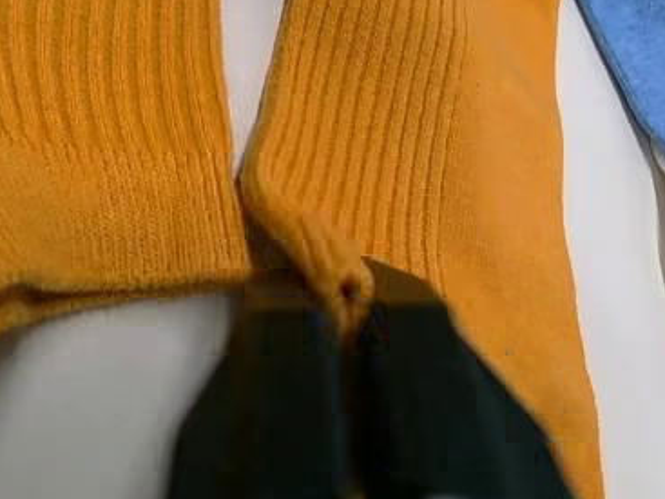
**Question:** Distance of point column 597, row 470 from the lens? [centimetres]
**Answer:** 13.4 cm

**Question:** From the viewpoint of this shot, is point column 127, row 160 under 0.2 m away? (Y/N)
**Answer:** Y

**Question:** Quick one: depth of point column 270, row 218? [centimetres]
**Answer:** 10.3 cm

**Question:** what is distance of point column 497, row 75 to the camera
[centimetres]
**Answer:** 14.1 cm

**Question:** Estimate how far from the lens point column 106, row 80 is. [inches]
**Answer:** 3.8 in

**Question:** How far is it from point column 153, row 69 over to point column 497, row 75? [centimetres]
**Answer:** 7.1 cm

